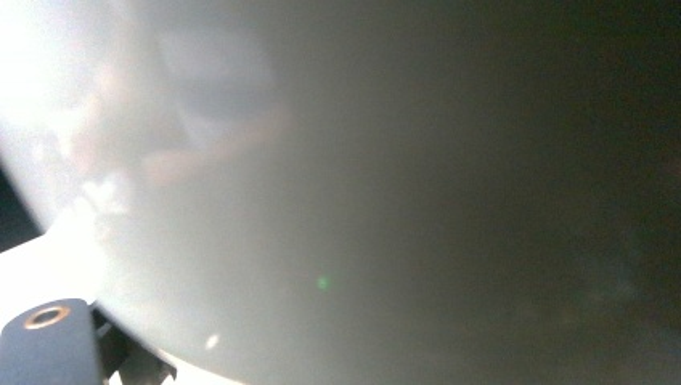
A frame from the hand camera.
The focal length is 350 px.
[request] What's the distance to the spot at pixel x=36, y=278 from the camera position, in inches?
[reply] around 17.1 inches
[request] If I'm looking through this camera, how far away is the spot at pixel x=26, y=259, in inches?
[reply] around 18.3 inches
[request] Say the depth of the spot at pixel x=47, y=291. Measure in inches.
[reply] around 16.3 inches
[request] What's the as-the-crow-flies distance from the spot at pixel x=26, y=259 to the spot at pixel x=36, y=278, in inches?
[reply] around 2.2 inches
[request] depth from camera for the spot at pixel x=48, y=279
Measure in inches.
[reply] around 17.0 inches
